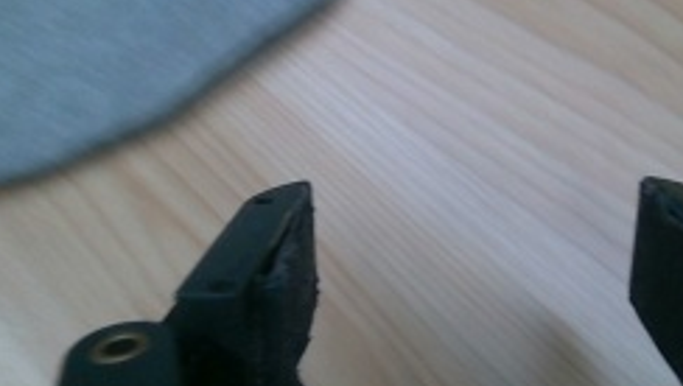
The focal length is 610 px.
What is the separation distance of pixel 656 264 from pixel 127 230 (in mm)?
115

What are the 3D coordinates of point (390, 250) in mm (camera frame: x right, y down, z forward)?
(11, 13, 137)

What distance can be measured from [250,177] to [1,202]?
0.060 meters

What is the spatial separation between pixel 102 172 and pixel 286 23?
0.201ft

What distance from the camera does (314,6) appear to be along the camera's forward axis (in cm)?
17.2

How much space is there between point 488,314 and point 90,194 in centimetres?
9.8

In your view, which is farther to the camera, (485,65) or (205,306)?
(485,65)

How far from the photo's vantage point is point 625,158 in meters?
0.139

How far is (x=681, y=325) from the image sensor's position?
0.257ft

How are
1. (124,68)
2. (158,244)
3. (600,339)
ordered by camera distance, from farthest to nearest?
(124,68) → (158,244) → (600,339)

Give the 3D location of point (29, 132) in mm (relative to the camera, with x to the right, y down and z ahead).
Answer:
(-77, -15, 164)

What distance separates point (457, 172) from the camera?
0.143 m

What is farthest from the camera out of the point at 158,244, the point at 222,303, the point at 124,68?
the point at 124,68

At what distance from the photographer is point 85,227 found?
0.150 meters

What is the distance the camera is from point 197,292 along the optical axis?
0.070 metres

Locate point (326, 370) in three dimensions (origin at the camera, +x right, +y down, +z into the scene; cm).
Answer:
(-0.3, 3.7, 12.8)

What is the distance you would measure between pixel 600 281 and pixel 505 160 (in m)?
0.036

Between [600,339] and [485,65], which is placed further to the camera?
[485,65]

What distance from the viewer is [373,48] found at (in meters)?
0.163

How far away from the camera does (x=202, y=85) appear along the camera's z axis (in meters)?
0.165

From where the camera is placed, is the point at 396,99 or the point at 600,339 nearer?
the point at 600,339

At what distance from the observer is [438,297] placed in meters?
0.131

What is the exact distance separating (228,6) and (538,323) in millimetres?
120
